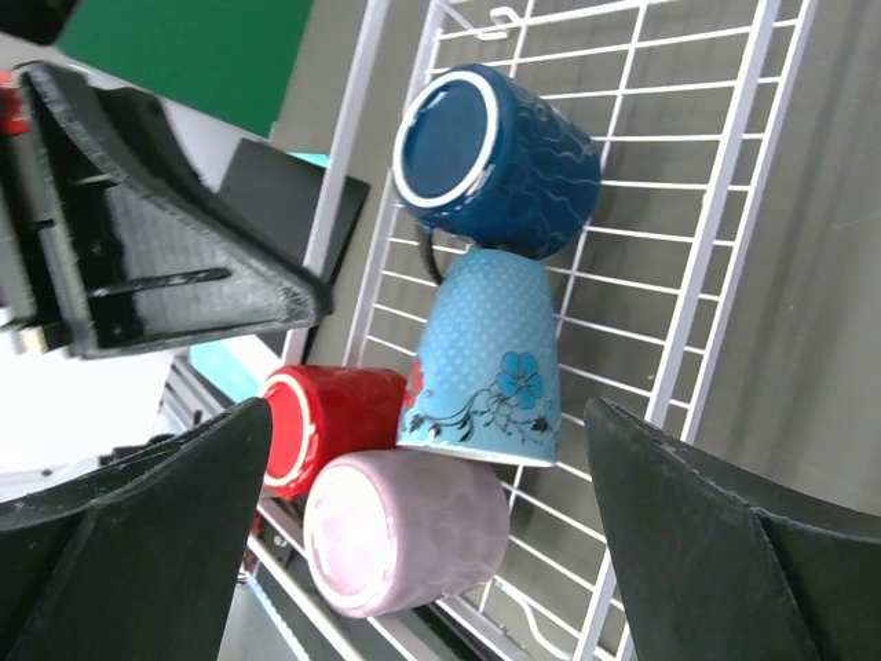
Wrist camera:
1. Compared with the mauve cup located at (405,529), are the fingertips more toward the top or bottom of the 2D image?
The fingertips are closer to the top edge than the mauve cup located at (405,529).
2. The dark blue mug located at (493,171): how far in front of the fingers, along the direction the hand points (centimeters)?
About 14.1 cm along the axis.
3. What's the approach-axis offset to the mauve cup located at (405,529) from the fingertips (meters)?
Around 0.016 m forward.
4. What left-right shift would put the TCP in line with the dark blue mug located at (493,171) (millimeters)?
That's 29 mm to the right.
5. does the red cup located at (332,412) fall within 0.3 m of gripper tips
Yes
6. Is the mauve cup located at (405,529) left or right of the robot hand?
The mauve cup located at (405,529)? left.
